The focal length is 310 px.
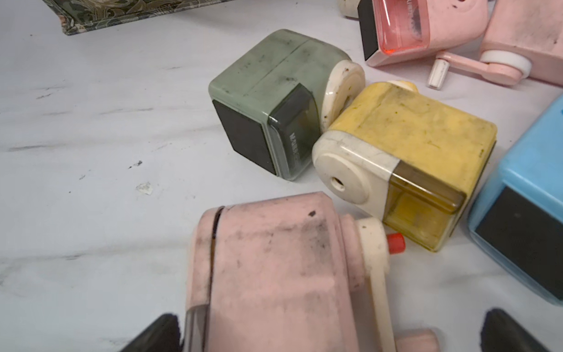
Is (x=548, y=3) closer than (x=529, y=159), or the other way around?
(x=529, y=159)

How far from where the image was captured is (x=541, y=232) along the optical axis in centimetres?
11.1

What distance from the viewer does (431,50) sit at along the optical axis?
20.8 cm

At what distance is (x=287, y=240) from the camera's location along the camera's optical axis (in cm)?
12.1

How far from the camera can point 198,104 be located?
0.868 feet

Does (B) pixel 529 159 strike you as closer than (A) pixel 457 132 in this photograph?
Yes

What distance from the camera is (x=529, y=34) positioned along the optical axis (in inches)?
6.92

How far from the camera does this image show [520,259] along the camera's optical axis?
5.03 inches

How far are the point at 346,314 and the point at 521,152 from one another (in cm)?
9.3

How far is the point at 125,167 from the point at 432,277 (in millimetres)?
215

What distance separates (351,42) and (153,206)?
21.1 cm

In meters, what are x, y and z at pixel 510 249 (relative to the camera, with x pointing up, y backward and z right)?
(-0.032, -0.130, 0.107)

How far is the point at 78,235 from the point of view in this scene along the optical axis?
21.2 cm

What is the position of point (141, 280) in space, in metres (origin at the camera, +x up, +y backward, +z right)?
(-0.054, -0.186, -0.075)

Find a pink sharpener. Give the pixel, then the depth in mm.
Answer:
[272,307], 109 mm

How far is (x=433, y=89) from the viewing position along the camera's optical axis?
22.6 cm

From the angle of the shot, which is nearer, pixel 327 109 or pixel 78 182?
pixel 327 109

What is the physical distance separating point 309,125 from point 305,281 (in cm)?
9.2
